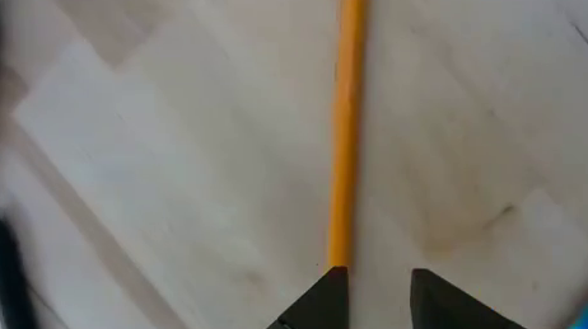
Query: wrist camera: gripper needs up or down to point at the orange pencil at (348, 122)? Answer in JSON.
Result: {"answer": "up"}
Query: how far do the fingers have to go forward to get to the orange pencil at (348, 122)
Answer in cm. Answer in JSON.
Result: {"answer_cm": 4.2}
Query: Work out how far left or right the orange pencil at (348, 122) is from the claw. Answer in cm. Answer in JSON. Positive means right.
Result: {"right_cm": -0.8}
